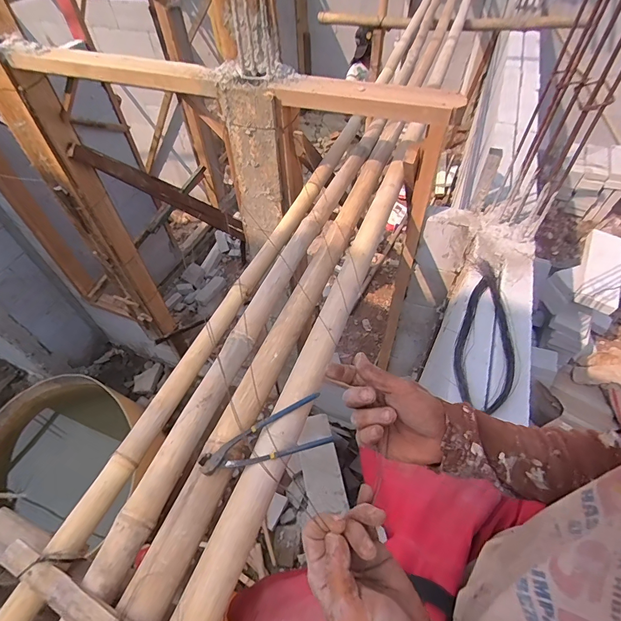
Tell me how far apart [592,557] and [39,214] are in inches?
107.22

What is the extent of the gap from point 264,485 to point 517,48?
256.8cm

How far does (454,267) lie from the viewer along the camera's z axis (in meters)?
1.235

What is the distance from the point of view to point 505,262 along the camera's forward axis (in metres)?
1.006

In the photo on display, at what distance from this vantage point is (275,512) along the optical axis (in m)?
2.501

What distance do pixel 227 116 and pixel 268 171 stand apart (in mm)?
194

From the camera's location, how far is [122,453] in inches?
25.53

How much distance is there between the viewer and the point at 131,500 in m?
0.581

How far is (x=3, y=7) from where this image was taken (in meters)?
1.257

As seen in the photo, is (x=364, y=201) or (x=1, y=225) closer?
(x=364, y=201)

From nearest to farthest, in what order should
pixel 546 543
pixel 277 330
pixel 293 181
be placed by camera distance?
pixel 546 543 → pixel 277 330 → pixel 293 181

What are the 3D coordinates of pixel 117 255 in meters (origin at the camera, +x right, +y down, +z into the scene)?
(-1.054, -0.301, 2.026)

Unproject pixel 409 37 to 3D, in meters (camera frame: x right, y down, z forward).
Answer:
(0.549, -1.515, 2.060)

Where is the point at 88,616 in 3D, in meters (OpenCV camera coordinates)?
(-0.289, 0.398, 0.483)

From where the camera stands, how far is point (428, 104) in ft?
2.944

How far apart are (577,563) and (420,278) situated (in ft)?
3.825

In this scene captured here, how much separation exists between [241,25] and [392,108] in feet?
1.542

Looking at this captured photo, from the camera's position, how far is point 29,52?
1.264 metres

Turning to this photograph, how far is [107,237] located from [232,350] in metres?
1.553

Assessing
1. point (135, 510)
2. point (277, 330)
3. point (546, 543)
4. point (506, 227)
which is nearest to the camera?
point (546, 543)

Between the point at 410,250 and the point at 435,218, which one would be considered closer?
the point at 435,218

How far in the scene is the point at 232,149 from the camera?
1179 millimetres

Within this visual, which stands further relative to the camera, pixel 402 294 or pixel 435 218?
pixel 402 294
